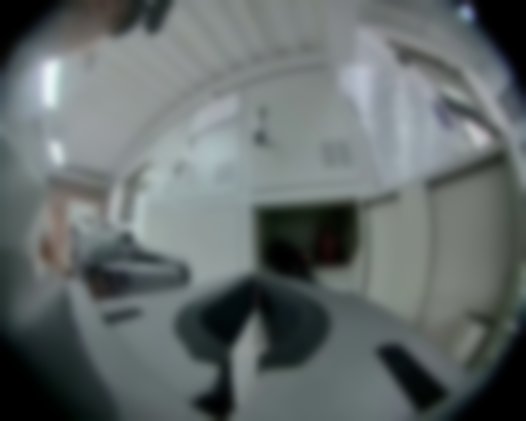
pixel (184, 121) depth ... 18.5 inches
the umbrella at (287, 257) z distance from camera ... 15.8 inches
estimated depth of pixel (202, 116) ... 16.6 inches
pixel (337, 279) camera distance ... 12.5 inches
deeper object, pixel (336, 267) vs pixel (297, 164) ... pixel (336, 267)
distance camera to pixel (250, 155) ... 12.6 inches
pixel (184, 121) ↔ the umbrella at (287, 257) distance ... 29.1 inches
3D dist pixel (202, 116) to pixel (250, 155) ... 13.5 inches
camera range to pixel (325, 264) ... 18.1 inches
